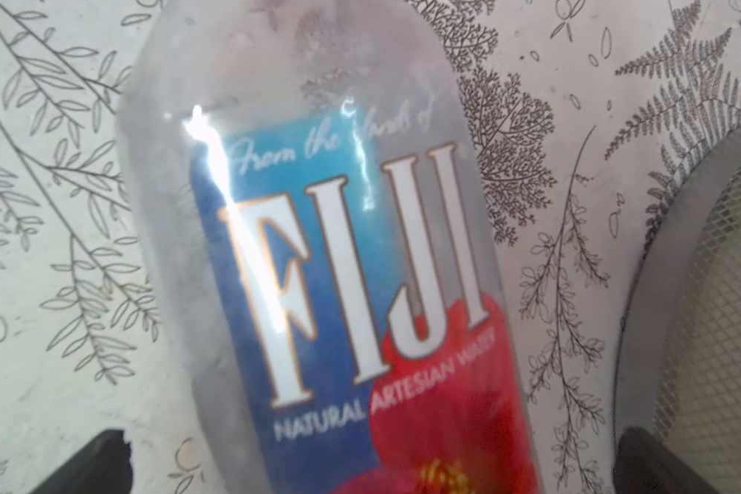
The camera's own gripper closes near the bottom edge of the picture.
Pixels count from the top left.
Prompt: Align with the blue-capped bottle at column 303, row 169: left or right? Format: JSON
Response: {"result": "left"}

